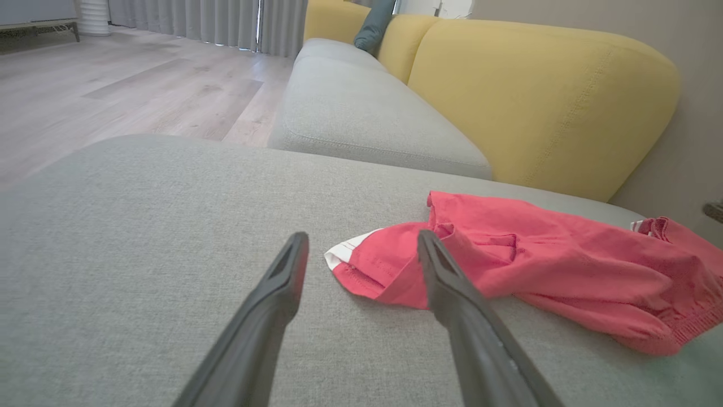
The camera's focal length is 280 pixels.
**Question:** I need to know which is nearer the camera, the spot at pixel x=150, y=28 or the spot at pixel x=436, y=90.
**Answer:** the spot at pixel x=436, y=90

**Question:** When you look at this picture and think about how far things are from the camera, which would you say is nearer, the spot at pixel x=528, y=61 or the spot at pixel x=160, y=267?
**Answer:** the spot at pixel x=160, y=267

**Question:** Let me know the depth of the spot at pixel x=457, y=236. Report lengths in cm. Round it.
**Answer:** 23 cm

